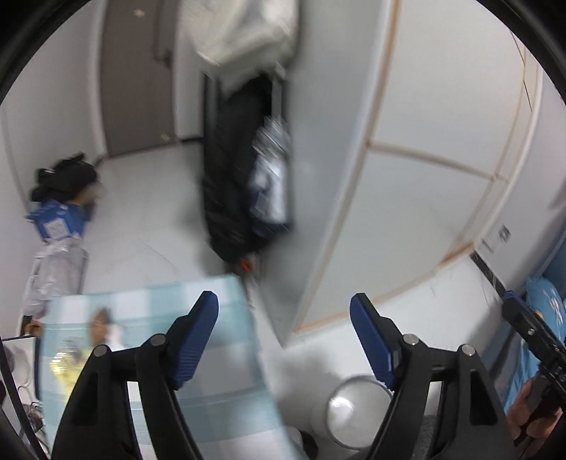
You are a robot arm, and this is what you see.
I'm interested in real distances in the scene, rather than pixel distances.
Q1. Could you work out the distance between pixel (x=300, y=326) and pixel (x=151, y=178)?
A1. 1508 mm

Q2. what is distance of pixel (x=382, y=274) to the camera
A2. 592 mm

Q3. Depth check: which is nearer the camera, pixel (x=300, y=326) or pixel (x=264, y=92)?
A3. Pixel (x=264, y=92)

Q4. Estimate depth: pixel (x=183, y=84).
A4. 1602 mm

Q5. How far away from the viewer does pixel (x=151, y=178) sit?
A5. 1410 mm

